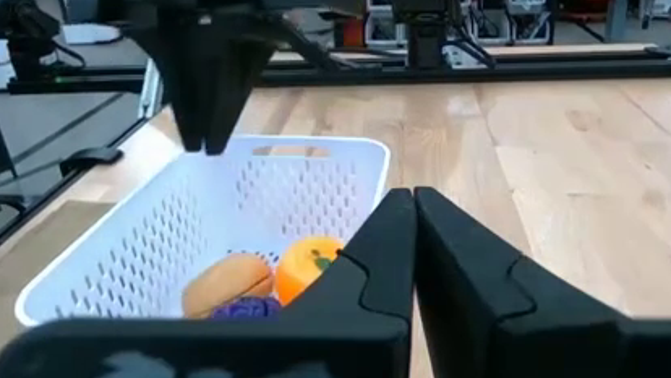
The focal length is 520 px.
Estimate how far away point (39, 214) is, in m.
0.449
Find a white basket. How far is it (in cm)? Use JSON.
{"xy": [253, 198], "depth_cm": 38.3}
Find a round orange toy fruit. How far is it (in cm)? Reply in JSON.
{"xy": [311, 253], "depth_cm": 30.4}
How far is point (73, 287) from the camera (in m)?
0.249
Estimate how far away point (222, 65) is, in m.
0.291
